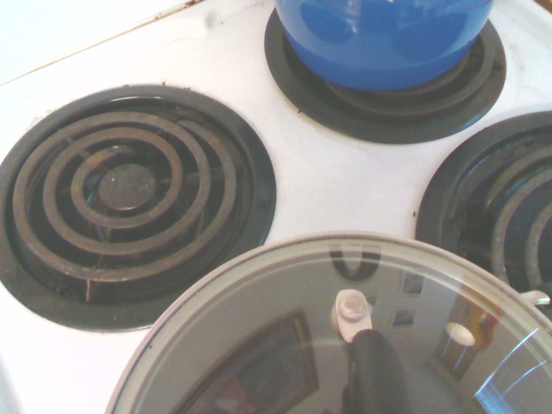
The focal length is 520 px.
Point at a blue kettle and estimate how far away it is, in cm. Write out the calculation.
Location: (384, 39)
Opposite edges: (291, 46), (471, 46)
Size in pixels = 471 − 291 = 180 px
Actual size ≈ 12.1 cm
Depth = focal length × actual size / size in pixels = 520 × 12.1 / 180 = 35.0 cm
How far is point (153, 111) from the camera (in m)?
0.372
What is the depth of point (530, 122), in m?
0.359
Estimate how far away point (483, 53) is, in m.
0.384
